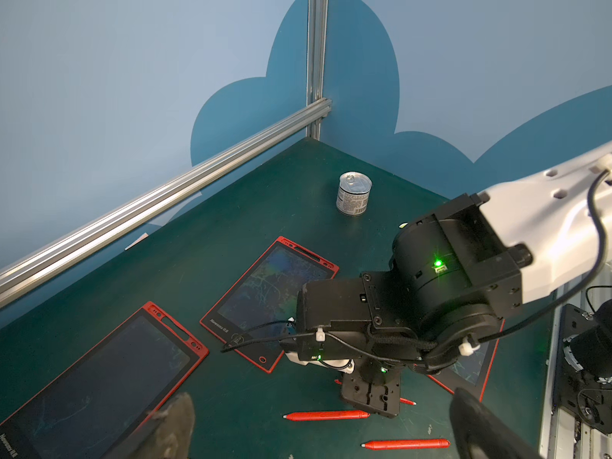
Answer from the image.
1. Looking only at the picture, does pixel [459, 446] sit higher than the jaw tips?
no
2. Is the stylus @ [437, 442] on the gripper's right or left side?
right
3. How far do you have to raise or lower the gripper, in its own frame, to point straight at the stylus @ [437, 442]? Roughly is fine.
down: 27 centimeters
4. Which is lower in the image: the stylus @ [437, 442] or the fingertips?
the stylus @ [437, 442]
